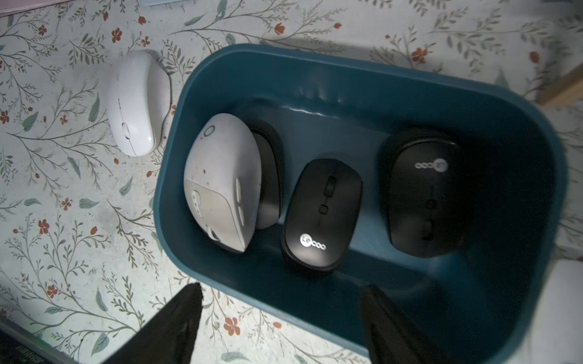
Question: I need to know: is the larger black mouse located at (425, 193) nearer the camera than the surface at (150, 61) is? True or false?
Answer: true

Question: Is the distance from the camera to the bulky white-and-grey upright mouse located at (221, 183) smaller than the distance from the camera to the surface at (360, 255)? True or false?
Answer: true

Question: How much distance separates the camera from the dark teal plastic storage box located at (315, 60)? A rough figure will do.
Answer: ~13cm

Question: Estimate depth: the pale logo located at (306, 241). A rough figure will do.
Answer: ~16cm

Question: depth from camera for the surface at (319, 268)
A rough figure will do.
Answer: ~16cm

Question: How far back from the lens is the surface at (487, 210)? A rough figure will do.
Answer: ~14cm

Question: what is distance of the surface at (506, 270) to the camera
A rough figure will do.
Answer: ~12cm

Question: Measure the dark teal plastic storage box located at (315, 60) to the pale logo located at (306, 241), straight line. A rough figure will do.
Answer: ~12cm

